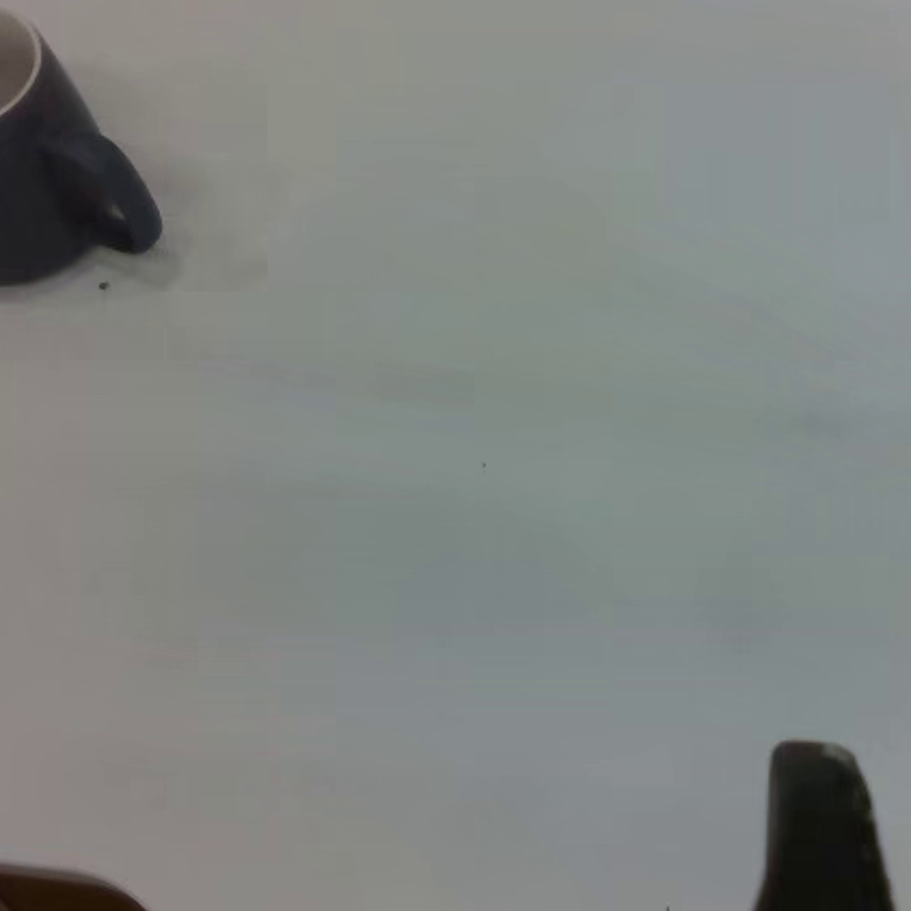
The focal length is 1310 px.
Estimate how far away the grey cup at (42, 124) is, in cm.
54.7
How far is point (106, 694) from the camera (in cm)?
48.3
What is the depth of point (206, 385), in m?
0.546
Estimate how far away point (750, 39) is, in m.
0.641
